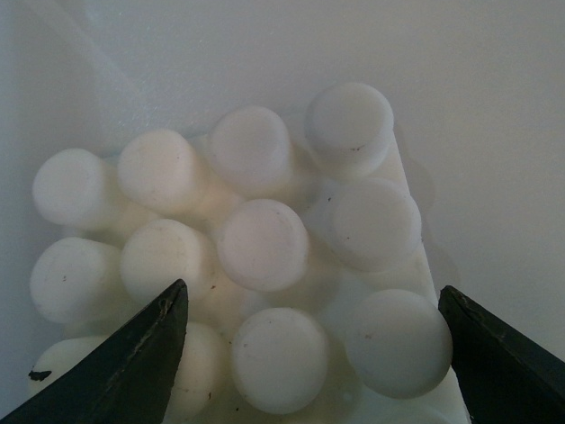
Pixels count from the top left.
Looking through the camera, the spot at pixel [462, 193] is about 12.0 centimeters away.
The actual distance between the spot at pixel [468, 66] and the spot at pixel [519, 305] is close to 8.5 centimeters.
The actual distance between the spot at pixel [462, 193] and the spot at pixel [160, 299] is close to 10.0 centimeters.
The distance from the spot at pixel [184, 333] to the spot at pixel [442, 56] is 13.0 centimeters.
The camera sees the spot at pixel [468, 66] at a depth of 13.0 centimeters.
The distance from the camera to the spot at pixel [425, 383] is 8.0 centimeters.
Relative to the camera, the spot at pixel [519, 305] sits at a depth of 10.9 centimeters.
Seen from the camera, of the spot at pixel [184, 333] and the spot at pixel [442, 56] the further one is the spot at pixel [442, 56].
